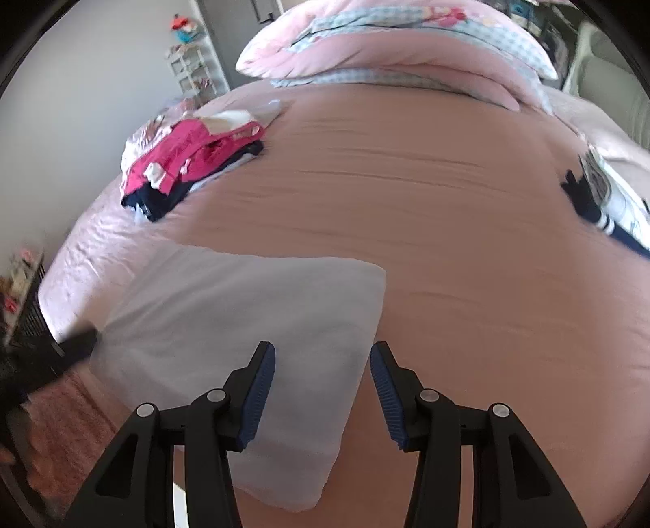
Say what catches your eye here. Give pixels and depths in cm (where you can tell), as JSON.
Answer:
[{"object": "white garment", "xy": [244, 325], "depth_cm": 15.3}, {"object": "white shelf", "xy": [195, 69]}, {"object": "pink rug", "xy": [73, 427]}, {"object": "pink bed sheet", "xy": [447, 244], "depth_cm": 19.7}]

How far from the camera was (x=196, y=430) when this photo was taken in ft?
0.182

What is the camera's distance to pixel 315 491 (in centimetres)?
10.1

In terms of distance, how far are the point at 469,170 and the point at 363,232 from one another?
17.6 cm

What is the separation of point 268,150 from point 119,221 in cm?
34.2

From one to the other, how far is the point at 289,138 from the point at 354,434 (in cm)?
43.3

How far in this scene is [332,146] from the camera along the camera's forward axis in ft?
1.097

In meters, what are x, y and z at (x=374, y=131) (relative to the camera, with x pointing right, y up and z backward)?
(0.080, 0.241, -0.346)

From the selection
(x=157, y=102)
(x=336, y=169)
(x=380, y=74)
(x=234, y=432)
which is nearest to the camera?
(x=234, y=432)

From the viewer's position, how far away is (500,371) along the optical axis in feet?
0.426

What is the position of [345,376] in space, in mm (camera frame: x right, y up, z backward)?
(11, -51, -128)

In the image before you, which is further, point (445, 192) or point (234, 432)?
point (445, 192)

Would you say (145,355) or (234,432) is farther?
(145,355)

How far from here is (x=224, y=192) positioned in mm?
318

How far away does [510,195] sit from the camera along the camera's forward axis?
0.218 m

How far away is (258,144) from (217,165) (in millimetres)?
79

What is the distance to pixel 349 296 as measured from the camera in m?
0.152

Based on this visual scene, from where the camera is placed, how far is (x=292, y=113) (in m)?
0.475
